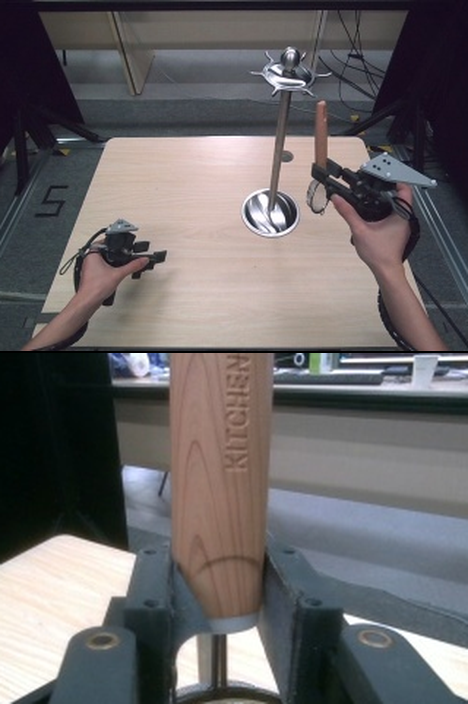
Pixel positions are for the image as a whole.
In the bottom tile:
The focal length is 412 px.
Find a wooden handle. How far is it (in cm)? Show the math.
Pixel: (219, 463)
Edges: (172, 477), (267, 477)
Span in the image = 267 - 172 = 95 px
Actual span ~ 2.1 cm
Distance = focal length * actual span / span in the image = 412 * 2.1 / 95 = 9.1 cm
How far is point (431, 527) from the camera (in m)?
2.01
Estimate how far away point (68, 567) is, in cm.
65.1
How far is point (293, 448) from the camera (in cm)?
155.9
